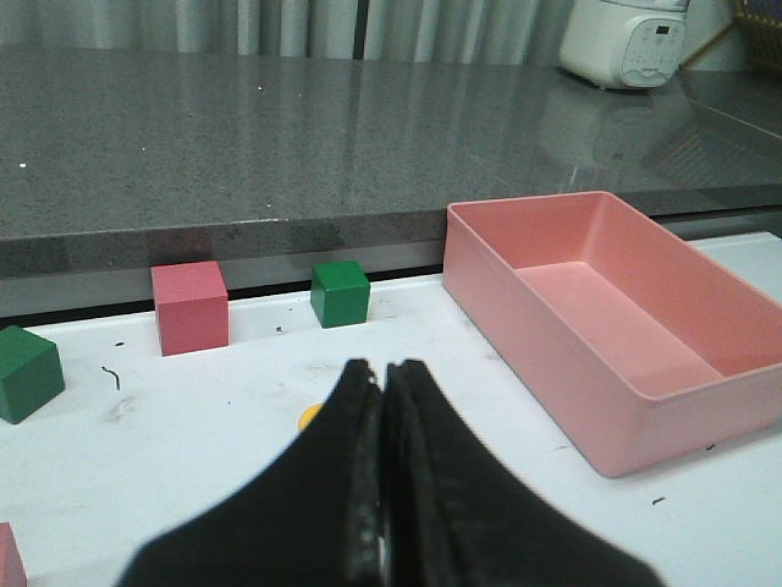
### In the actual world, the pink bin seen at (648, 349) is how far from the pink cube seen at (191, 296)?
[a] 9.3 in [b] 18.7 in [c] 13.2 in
[b] 18.7 in

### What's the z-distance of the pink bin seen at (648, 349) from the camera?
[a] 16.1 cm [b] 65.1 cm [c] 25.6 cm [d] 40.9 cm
[b] 65.1 cm

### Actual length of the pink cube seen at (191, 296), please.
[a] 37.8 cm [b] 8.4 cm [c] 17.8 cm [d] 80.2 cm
[b] 8.4 cm

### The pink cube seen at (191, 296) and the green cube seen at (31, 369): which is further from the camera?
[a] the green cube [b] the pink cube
[b] the pink cube

